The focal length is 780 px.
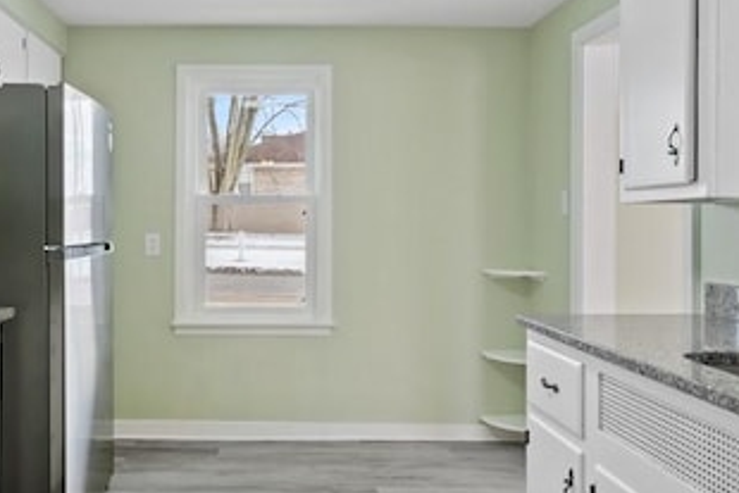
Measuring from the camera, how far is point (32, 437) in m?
2.66

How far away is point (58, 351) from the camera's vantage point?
8.83ft

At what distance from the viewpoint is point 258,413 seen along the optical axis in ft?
14.5

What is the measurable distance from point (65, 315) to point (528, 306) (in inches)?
107

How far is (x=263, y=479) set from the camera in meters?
3.74

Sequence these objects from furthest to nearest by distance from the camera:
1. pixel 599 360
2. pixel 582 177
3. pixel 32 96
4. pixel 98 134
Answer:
pixel 582 177
pixel 98 134
pixel 32 96
pixel 599 360

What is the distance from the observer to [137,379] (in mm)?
4336

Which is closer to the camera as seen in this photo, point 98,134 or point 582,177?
point 98,134

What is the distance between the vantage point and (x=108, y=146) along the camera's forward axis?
10.9ft

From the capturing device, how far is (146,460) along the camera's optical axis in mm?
3939

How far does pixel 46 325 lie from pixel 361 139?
229 centimetres

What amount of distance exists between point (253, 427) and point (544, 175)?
215 cm

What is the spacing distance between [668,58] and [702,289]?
3.09 feet

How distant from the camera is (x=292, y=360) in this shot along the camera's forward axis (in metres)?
4.45

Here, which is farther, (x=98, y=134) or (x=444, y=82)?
(x=444, y=82)

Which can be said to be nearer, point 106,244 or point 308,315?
point 106,244

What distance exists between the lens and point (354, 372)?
4.49 meters

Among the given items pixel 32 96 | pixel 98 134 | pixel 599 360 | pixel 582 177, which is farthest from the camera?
pixel 582 177

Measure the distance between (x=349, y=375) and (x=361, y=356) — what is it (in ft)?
0.42

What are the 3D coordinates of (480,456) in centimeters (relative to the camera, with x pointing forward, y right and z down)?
(426, 56, 111)

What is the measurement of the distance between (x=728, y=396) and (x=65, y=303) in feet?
6.98

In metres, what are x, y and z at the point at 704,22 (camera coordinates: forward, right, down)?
(2.24, 0.91, -0.62)

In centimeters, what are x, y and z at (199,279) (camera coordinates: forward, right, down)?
(439, -99, 19)
